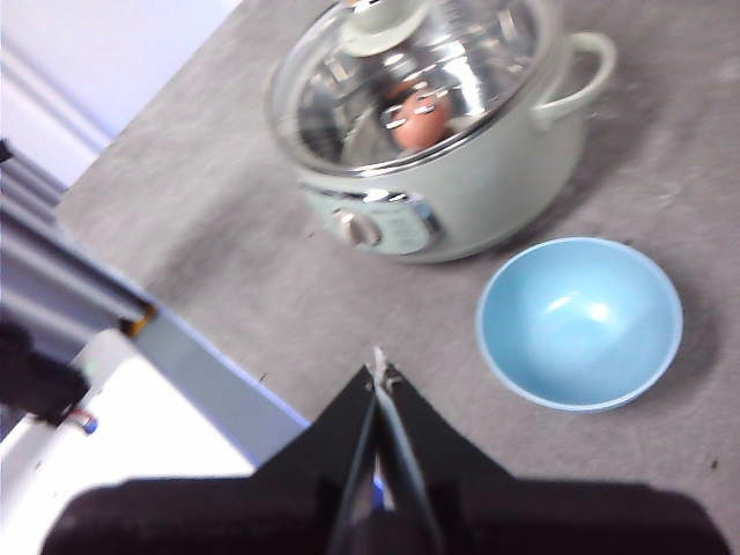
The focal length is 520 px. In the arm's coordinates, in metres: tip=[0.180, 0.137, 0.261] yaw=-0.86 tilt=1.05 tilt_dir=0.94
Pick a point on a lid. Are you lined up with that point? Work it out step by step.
Lid: at (386, 81)
Where the gripper would land if lowered straight down: (520, 546)
Offset right in the picture ≈ -0.054 m
Offset up in the picture ≈ 0.387 m
Picture right, in the arm's axes = (cos(yaw), sin(yaw)) = (cos(-0.86), sin(-0.86)) = (0.652, -0.758)
Picture up, in the arm's axes = (-sin(yaw), cos(yaw)) = (0.758, 0.652)
Move = offset right * picture right + offset up * picture up = -0.054 * (0.652, -0.758) + 0.387 * (0.758, 0.652) = (0.258, 0.293) m
New position = tip + move = (0.180, 0.137) + (0.258, 0.293) = (0.438, 0.430) m
Distance to move = sqrt(0.258^2 + 0.293^2) = 0.390 m
Lined up (within 0.02 m)? 0.390 >= 0.02, so no
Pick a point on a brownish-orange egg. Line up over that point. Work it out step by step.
Brownish-orange egg: at (424, 124)
Where the gripper would land if lowered straight down: (520, 546)
Offset right in the picture ≈ -0.020 m
Offset up in the picture ≈ 0.305 m
Picture right, in the arm's axes = (cos(yaw), sin(yaw)) = (cos(-0.86), sin(-0.86)) = (0.652, -0.758)
Picture up, in the arm's axes = (-sin(yaw), cos(yaw)) = (0.758, 0.652)
Move = offset right * picture right + offset up * picture up = -0.020 * (0.652, -0.758) + 0.305 * (0.758, 0.652) = (0.218, 0.214) m
New position = tip + move = (0.180, 0.137) + (0.218, 0.214) = (0.398, 0.351) m
Distance to move = sqrt(0.218^2 + 0.214^2) = 0.305 m
Already lined up (within 0.02 m)? 0.305 >= 0.02, so no
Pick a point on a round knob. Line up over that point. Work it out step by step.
Round knob: at (355, 228)
Where the gripper would land if lowered straight down: (520, 546)
Offset right in the picture ≈ -0.079 m
Offset up in the picture ≈ 0.205 m
Picture right, in the arm's axes = (cos(yaw), sin(yaw)) = (cos(-0.86), sin(-0.86)) = (0.652, -0.758)
Picture up, in the arm's axes = (-sin(yaw), cos(yaw)) = (0.758, 0.652)
Move = offset right * picture right + offset up * picture up = -0.079 * (0.652, -0.758) + 0.205 * (0.758, 0.652) = (0.104, 0.194) m
New position = tip + move = (0.180, 0.137) + (0.104, 0.194) = (0.284, 0.331) m
Distance to move = sqrt(0.104^2 + 0.194^2) = 0.220 m
Already lined up (within 0.02 m)? 0.220 >= 0.02, so no
